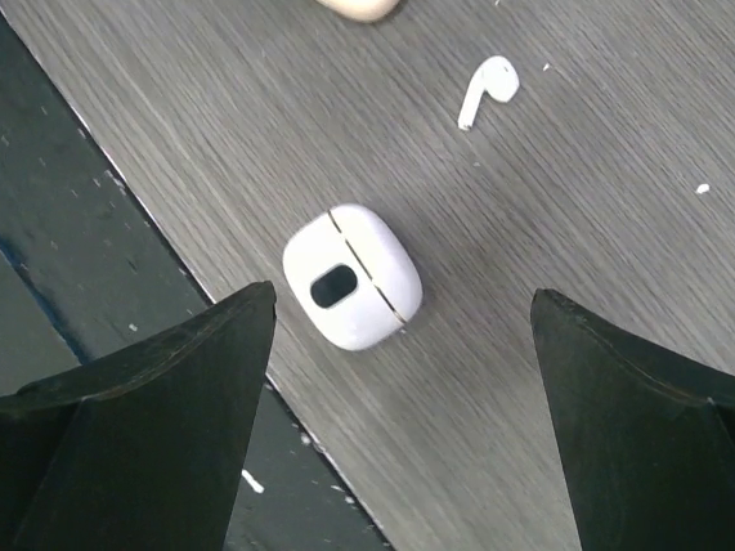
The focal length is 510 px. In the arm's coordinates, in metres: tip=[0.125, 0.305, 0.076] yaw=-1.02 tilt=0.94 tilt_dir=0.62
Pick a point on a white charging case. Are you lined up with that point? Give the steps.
White charging case: at (352, 274)
Where the gripper would land if lowered vertically: (412, 296)
Offset right in the picture ≈ -0.022 m
Offset up in the picture ≈ 0.008 m
Picture right, in the arm's axes = (cos(yaw), sin(yaw)) = (cos(-1.02), sin(-1.02)) = (0.523, -0.852)
Picture up, in the arm's axes = (-sin(yaw), cos(yaw)) = (0.852, 0.523)
Move = offset right × picture right + offset up × picture up = -0.022 × (0.523, -0.852) + 0.008 × (0.852, 0.523) = (-0.005, 0.023) m
Goal = tip + move = (0.125, 0.305) + (-0.005, 0.023) = (0.120, 0.328) m
Length of the move = √((-0.005)² + 0.023²) = 0.024 m
Lined up (within 0.02 m)? 0.024 ≥ 0.02, so no
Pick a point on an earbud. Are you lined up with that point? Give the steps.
Earbud: at (494, 77)
Where the gripper would land if lowered vertically: (412, 296)
Offset right in the picture ≈ 0.031 m
Offset up in the picture ≈ 0.084 m
Picture right, in the arm's axes = (cos(yaw), sin(yaw)) = (cos(-1.02), sin(-1.02)) = (0.523, -0.852)
Picture up, in the arm's axes = (-sin(yaw), cos(yaw)) = (0.852, 0.523)
Move = offset right × picture right + offset up × picture up = 0.031 × (0.523, -0.852) + 0.084 × (0.852, 0.523) = (0.088, 0.018) m
Goal = tip + move = (0.125, 0.305) + (0.088, 0.018) = (0.213, 0.323) m
Length of the move = √(0.088² + 0.018²) = 0.090 m
Lined up (within 0.02 m)? 0.090 ≥ 0.02, so no
